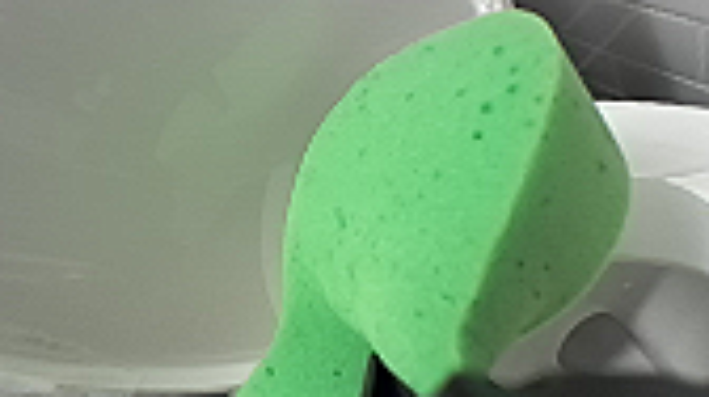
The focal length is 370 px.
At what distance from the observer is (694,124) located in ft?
0.574

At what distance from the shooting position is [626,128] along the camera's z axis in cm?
19.2

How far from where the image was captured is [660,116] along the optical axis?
0.183 metres

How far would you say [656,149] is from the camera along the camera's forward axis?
184mm

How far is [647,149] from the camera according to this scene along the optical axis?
18.5 cm

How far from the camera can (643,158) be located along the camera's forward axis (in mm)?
185

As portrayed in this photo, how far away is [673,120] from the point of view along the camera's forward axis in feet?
0.590
